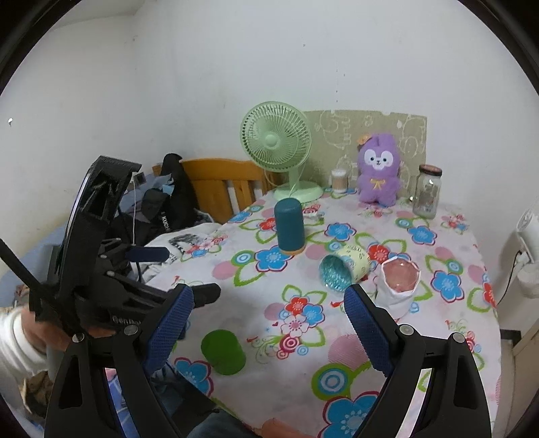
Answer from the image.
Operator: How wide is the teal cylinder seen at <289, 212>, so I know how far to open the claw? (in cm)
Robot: 5.5
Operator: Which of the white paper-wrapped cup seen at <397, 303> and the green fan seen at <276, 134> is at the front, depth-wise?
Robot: white paper-wrapped cup
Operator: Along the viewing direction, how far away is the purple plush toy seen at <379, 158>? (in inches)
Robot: 20.6
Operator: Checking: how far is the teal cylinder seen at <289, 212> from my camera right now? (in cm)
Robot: 38.6
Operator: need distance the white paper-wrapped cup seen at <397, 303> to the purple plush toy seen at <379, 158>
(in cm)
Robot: 45.1
